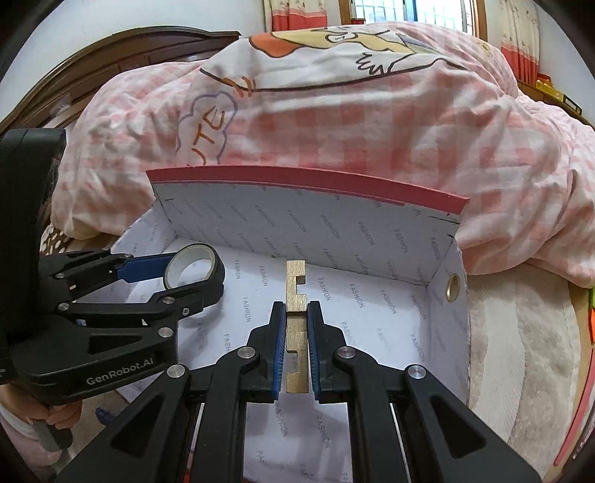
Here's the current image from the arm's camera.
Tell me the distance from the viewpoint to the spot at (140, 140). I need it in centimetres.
Looks like 20.0 cm.

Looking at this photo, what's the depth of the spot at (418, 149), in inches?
I'd say 5.3 in.

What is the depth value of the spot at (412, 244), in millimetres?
Its depth is about 151 mm.

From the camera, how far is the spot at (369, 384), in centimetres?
Roughly 6.0 cm.

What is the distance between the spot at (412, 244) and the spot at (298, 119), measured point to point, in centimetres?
approx 12.9 cm

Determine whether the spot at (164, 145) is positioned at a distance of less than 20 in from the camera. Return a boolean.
true

